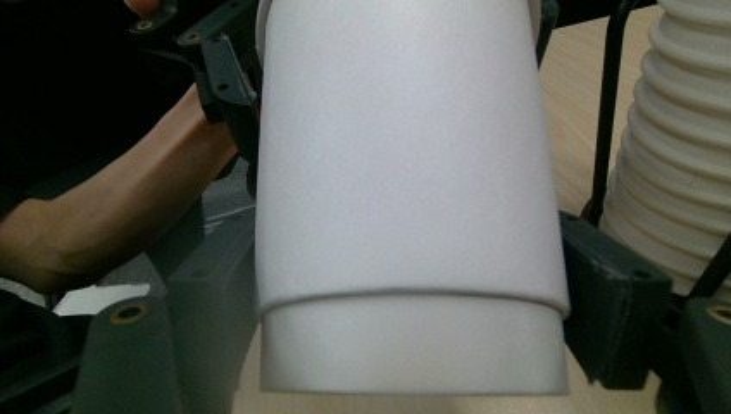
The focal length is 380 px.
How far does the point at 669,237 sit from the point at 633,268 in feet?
0.40

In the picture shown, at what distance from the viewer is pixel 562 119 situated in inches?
12.51

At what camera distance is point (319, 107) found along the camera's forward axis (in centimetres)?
6.4

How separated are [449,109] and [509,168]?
14 mm

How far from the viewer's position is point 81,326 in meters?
0.28

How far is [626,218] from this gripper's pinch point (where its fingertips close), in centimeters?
13.0

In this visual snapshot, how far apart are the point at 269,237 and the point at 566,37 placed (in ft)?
1.67

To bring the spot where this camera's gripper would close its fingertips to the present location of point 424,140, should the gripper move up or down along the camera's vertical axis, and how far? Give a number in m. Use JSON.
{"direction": "up", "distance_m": 0.017}

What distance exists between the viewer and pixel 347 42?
6.4 cm

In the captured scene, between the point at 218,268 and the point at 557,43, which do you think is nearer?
the point at 218,268

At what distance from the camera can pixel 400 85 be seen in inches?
2.44

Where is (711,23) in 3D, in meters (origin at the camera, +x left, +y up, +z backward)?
(-0.108, 0.057, -0.117)

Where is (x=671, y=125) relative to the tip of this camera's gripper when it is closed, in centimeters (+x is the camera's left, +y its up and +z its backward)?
(-10.5, 3.7, -2.5)

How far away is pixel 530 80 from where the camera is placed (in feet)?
0.24

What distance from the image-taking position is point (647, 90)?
151mm

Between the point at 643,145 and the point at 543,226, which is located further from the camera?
the point at 643,145

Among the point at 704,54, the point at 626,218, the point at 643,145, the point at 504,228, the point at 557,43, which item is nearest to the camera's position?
the point at 504,228

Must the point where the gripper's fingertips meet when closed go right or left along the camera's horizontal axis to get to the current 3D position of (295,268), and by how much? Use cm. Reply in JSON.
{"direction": "left", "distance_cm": 2.0}

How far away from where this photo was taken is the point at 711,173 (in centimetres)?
13.2

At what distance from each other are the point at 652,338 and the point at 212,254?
0.257ft

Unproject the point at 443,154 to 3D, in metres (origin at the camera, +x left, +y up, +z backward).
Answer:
(-0.013, 0.008, -0.060)

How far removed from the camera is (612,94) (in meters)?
0.17

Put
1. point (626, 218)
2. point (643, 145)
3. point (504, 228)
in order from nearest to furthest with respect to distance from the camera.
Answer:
1. point (504, 228)
2. point (643, 145)
3. point (626, 218)

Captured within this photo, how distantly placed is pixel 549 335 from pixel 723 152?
12.1cm

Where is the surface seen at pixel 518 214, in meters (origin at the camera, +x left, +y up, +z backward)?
(-0.025, -0.001, -0.062)

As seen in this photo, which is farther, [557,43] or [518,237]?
[557,43]

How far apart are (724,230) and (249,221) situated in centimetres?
16.9
